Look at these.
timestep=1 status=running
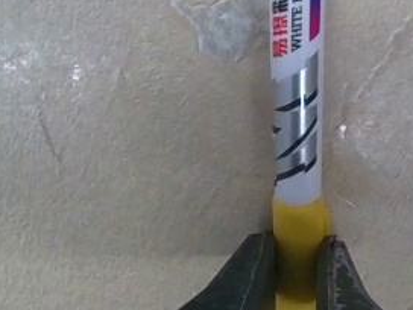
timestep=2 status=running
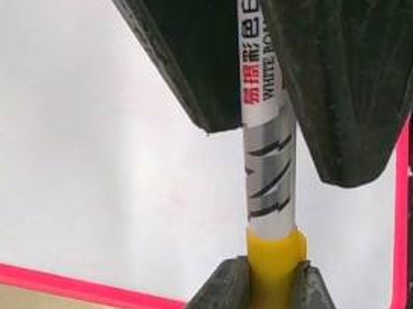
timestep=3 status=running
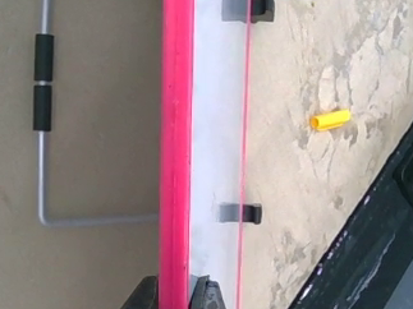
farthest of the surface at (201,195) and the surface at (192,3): The surface at (201,195).
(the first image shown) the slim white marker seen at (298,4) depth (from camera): 4.8in.
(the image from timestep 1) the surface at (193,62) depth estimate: 5.3in.
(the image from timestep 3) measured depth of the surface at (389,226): 22.1in.
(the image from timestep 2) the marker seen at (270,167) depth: 4.9in.
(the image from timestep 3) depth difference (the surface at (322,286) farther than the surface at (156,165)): 4.9in.
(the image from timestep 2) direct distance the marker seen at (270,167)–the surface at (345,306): 5.2in.
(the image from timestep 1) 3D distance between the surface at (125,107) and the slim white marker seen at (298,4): 1.7in.
